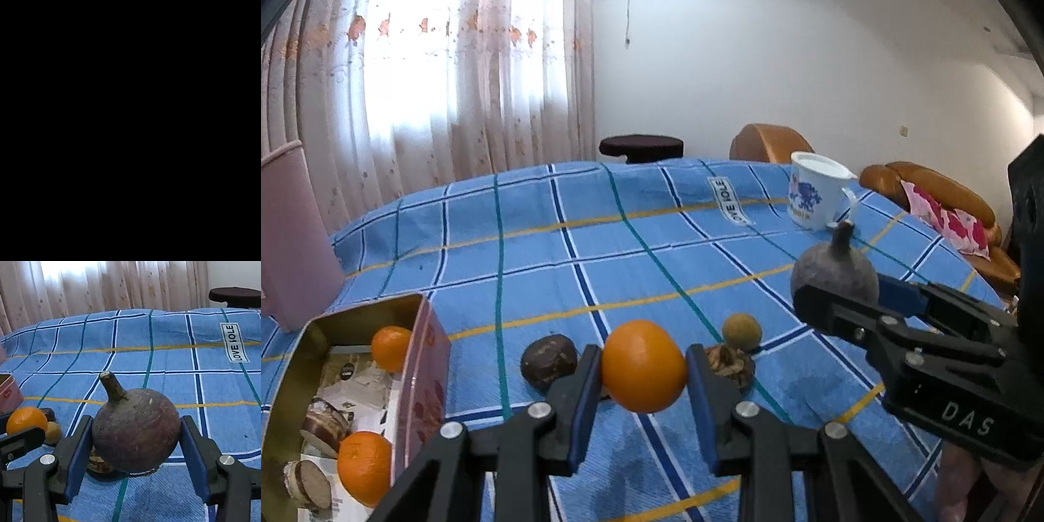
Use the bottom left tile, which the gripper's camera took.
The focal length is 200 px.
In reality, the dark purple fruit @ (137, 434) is 1.8 in wide.
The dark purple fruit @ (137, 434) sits 3.6 in from the camera.
